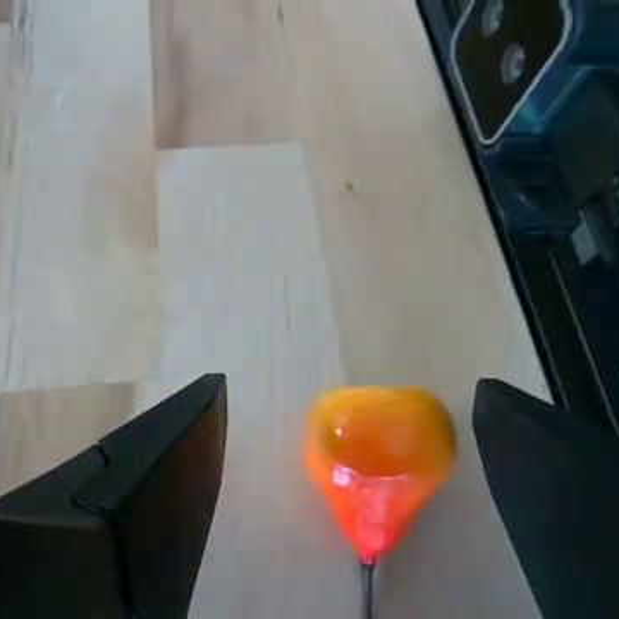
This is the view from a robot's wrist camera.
Q1. I'm wondering whether the orange fruit @ (379, 451) is less wide than 0.01 m. Return a boolean.
A1. False

Q2. From the camera, how far is the orange fruit @ (379, 451)? (Unit: metres)
A2. Maybe 0.105 m.

